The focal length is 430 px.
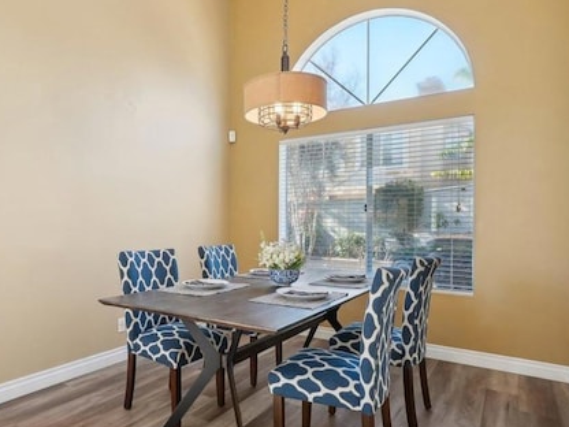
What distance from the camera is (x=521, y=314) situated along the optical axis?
11.9ft

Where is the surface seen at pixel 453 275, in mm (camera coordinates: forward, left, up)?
(3890, -1416, -536)

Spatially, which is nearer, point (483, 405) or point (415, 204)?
point (483, 405)

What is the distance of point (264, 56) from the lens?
15.7 ft

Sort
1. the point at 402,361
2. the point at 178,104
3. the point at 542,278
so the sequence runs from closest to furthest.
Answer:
the point at 402,361 → the point at 542,278 → the point at 178,104

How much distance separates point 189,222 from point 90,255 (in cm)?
123

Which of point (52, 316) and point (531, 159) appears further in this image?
point (531, 159)

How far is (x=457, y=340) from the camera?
151 inches

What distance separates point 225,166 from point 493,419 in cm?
338

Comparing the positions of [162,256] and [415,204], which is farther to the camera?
[415,204]

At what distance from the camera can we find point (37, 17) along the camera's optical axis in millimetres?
2883

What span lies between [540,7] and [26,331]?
14.7 feet

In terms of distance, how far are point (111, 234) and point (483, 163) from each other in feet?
10.2

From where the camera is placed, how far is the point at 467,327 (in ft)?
12.4

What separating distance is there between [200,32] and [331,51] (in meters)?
1.40

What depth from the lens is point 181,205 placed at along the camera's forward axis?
13.8ft

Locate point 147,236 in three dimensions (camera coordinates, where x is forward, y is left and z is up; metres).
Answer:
(3.79, 1.27, -0.21)

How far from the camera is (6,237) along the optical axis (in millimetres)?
2654

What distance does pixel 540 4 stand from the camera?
3.57 m

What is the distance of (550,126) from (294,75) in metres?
2.16

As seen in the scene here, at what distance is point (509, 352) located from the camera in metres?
3.65

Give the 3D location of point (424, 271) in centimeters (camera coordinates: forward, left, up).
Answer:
(245, -75, -32)

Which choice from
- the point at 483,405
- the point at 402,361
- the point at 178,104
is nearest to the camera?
the point at 402,361
